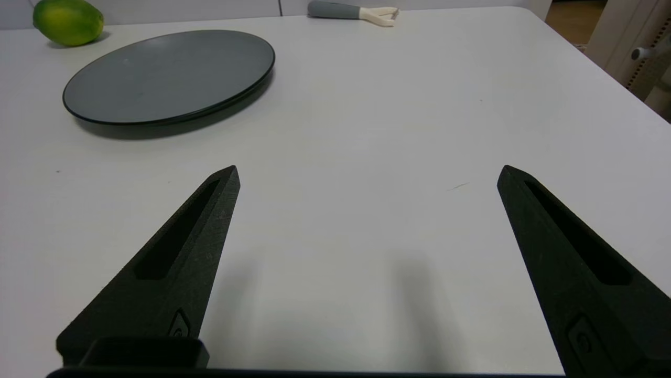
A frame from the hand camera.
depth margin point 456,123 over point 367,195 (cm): 6.4
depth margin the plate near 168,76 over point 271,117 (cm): 6.1
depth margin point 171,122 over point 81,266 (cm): 9.2
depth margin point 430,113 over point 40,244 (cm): 10.2
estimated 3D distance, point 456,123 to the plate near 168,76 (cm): 32.5
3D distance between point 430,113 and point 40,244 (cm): 32.5
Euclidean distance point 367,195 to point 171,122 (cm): 19.1
